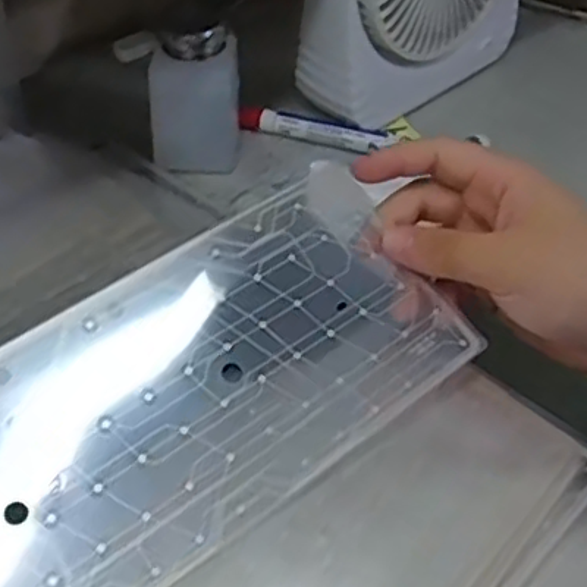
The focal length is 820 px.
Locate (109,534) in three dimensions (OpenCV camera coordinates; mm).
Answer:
(-67, 87, 315)

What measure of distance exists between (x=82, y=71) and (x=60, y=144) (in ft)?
0.400

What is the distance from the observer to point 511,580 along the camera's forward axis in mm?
329

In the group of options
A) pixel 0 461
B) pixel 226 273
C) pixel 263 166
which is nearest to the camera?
pixel 0 461

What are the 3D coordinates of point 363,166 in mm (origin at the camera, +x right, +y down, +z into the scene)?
(33, -61, 387)

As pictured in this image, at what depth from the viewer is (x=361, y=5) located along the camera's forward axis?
51.1 centimetres

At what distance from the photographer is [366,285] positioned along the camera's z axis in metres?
0.376

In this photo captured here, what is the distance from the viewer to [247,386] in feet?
1.132

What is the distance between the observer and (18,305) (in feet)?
1.338

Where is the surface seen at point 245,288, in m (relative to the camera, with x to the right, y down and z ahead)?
(-0.021, -0.003, 0.360)

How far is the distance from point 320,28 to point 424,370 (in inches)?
10.77

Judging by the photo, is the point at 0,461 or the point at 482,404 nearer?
the point at 0,461

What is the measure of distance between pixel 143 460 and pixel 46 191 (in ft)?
0.728

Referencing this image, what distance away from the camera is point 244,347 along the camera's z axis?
35.1cm

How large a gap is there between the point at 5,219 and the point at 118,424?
186 millimetres

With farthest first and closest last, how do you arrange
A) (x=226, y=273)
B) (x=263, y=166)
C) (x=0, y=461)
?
(x=263, y=166) → (x=226, y=273) → (x=0, y=461)

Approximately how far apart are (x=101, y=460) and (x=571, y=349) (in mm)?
207

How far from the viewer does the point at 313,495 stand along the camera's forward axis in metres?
0.335

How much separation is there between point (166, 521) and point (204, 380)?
0.179 ft

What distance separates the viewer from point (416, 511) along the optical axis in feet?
1.107

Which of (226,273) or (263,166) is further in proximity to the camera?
(263,166)

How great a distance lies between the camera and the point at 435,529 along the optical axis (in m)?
0.335

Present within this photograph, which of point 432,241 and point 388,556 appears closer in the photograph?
point 388,556
